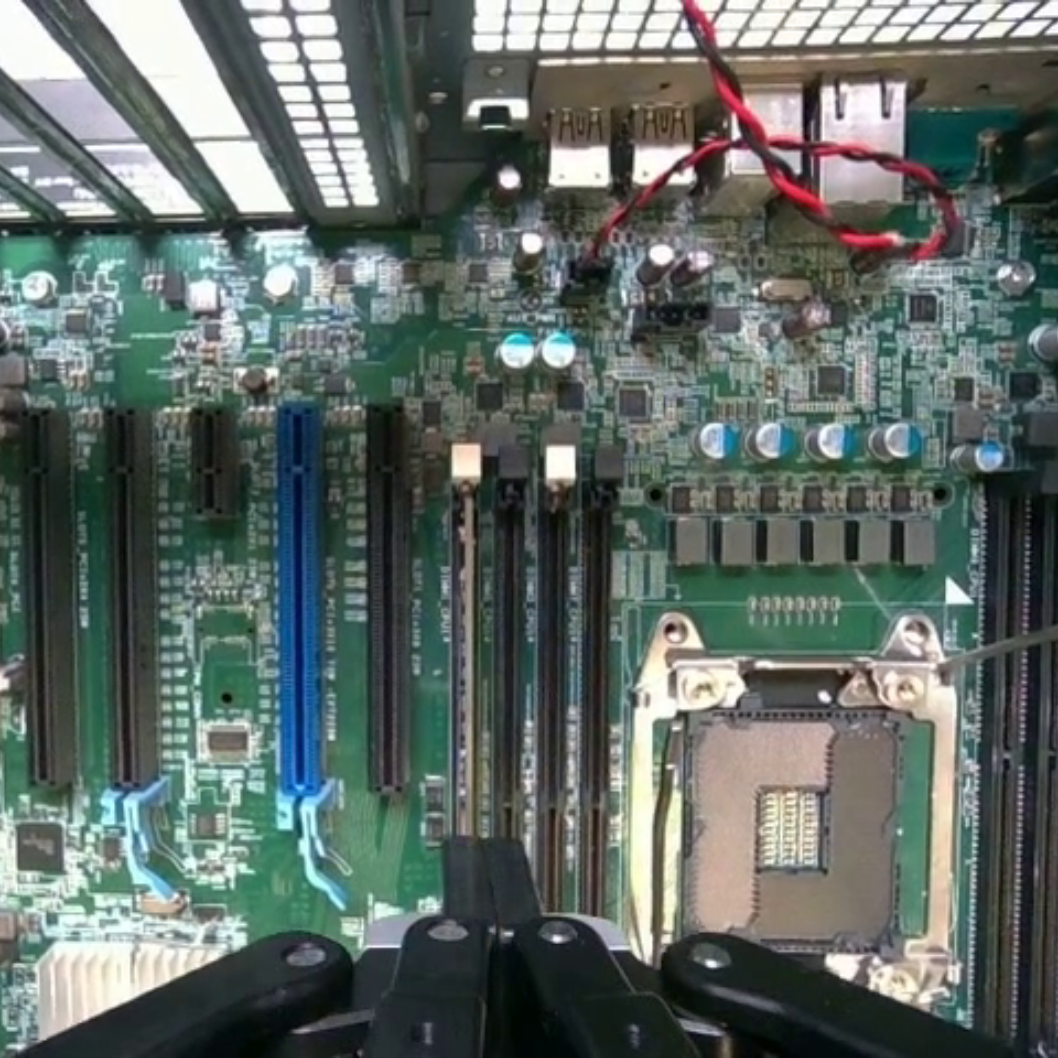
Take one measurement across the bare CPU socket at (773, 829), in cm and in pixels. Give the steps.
Actual span: about 4.9 cm
Edges: (685, 827), (892, 832)
Span in pixels = sqrt((892 - 685)^2 + (832 - 827)^2) = 207 px
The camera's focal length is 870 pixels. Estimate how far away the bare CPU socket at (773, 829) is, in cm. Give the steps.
Depth = focal length * actual span / span in pixels = 870 * 4.9 / 207 = 20.6 cm
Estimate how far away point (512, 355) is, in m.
0.197
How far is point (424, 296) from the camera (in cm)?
20.5
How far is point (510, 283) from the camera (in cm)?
20.4
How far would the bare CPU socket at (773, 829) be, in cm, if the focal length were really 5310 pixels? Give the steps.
Depth = focal length * actual span / span in pixels = 5310 * 4.9 / 207 = 125.7 cm
